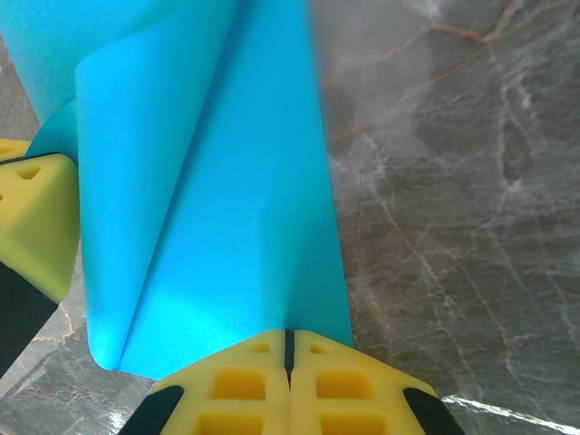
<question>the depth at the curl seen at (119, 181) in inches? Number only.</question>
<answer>3.4</answer>
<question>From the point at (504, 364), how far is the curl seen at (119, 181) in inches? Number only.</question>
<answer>3.7</answer>
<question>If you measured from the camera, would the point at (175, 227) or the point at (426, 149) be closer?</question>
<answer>point at (426, 149)</answer>
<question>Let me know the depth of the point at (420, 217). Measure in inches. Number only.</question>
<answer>2.6</answer>
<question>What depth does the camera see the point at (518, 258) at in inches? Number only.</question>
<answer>2.4</answer>
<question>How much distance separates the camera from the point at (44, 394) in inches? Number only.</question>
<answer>8.1</answer>
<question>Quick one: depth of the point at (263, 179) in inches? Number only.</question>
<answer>3.1</answer>
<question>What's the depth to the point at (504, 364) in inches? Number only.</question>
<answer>2.7</answer>
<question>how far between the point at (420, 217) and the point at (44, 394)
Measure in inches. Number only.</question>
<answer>9.6</answer>
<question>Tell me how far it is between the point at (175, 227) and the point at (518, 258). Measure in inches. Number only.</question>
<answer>3.1</answer>
